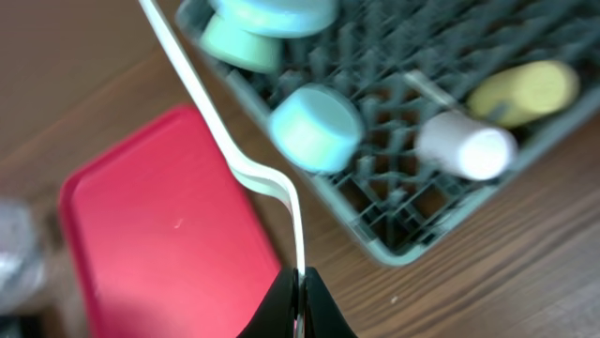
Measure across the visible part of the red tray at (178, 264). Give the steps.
True size ≈ 30.0 cm
Opposite edges: (81, 284), (247, 201)
Size in the image = √((247 − 81)² + (284 − 201)²) = 186 px
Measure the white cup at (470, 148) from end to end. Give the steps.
True size ≈ 10.3 cm
Opposite edges: (421, 130), (509, 163)
Size in the image = √((509 − 421)² + (163 − 130)²) = 94 px
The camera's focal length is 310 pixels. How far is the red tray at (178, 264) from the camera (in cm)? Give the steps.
Depth = focal length × true size / size in the image = 310 × 30.0 / 186 = 50.0 cm
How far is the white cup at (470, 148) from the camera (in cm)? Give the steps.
Depth = focal length × true size / size in the image = 310 × 10.3 / 94 = 34.0 cm
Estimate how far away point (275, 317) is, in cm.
6.2
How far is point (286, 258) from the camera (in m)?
0.435
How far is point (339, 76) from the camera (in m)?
0.469
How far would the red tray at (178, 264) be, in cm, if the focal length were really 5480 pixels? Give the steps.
Depth = focal length × true size / size in the image = 5480 × 30.0 / 186 = 883.9 cm
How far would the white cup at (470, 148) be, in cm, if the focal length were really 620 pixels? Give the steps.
Depth = focal length × true size / size in the image = 620 × 10.3 / 94 = 67.9 cm
